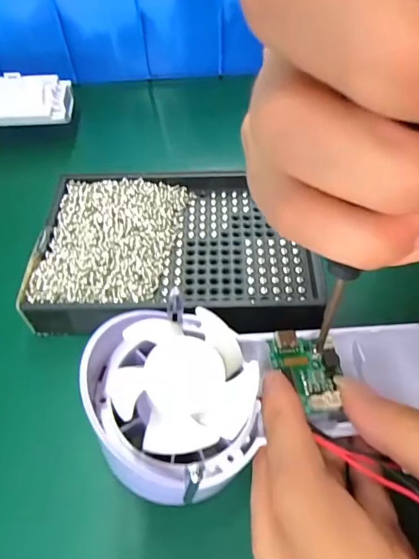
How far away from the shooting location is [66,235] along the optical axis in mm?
216

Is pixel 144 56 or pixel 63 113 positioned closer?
pixel 63 113

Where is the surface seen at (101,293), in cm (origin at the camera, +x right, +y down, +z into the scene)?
(-5.0, 0.6, 19.8)

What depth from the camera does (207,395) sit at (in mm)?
138

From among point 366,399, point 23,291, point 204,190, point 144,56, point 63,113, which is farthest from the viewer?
point 144,56

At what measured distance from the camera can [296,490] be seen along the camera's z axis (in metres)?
0.115

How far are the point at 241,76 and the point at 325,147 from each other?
231 mm

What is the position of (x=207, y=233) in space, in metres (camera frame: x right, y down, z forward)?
(-0.001, -0.024, 0.225)

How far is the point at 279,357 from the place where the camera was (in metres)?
0.169

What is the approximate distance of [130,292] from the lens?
0.201 m

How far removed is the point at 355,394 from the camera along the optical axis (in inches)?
5.99

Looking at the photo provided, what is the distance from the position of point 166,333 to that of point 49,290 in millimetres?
76

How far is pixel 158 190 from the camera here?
23.7cm

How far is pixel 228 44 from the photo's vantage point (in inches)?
12.32

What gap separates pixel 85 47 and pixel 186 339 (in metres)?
0.259

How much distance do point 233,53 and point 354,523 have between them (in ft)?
1.031

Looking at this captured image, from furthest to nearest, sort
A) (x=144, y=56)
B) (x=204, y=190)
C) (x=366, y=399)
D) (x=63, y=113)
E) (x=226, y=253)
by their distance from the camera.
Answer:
1. (x=144, y=56)
2. (x=63, y=113)
3. (x=204, y=190)
4. (x=226, y=253)
5. (x=366, y=399)

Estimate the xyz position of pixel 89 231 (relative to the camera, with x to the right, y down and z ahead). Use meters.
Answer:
(-0.061, -0.024, 0.216)

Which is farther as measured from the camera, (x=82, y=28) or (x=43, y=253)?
(x=82, y=28)

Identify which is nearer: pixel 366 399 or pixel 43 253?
pixel 366 399

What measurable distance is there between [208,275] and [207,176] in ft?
0.204

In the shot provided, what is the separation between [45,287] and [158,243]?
0.058 metres

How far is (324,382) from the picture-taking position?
0.165m
